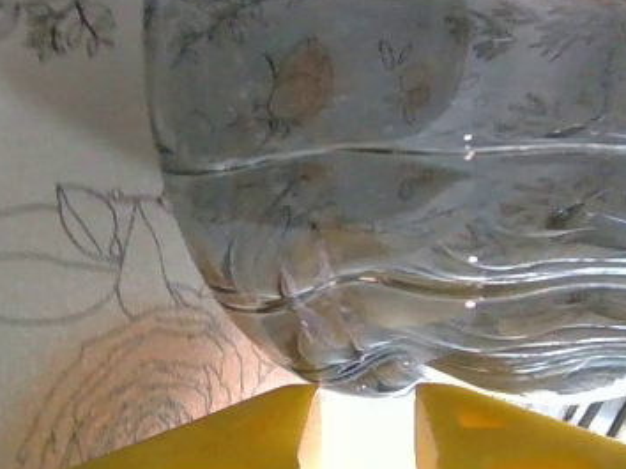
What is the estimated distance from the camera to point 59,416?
0.293 feet

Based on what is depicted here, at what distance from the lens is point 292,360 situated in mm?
117

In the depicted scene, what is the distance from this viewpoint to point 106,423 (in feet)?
0.312

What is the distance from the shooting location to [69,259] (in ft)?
0.279

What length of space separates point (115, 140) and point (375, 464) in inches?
3.77

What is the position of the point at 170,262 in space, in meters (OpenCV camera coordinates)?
(-0.019, 0.004, 0.096)

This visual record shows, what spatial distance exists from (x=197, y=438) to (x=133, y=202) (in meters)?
0.031

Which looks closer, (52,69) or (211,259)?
(52,69)

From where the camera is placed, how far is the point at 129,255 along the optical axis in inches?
3.60

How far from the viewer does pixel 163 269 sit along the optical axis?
3.78 inches

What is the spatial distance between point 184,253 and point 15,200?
0.026 metres

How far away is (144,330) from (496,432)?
0.048m

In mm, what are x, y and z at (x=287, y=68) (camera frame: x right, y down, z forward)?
(-4, -25, 102)

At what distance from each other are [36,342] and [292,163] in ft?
0.142

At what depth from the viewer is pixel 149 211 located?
0.302ft

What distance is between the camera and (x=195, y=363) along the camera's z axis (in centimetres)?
10.4

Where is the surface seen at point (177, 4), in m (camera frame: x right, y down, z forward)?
(-0.018, -0.030, 0.088)

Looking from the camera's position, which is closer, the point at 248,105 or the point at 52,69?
the point at 52,69

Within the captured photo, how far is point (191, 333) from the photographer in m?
0.103

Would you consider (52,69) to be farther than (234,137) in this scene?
No
